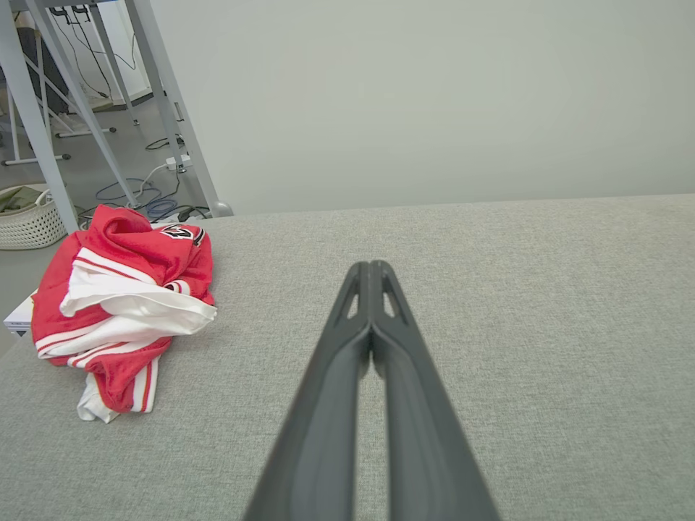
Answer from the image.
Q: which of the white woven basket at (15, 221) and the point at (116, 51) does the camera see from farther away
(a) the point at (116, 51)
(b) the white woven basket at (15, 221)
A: (a) the point at (116, 51)
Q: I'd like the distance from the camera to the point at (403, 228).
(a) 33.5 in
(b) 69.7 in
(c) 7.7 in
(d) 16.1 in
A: (d) 16.1 in
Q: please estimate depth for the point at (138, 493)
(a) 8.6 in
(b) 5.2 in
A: (a) 8.6 in
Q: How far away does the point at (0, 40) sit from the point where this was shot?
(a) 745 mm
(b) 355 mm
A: (a) 745 mm
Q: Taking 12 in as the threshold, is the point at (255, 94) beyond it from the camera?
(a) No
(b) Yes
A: (b) Yes
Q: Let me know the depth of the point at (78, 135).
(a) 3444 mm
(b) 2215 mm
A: (b) 2215 mm
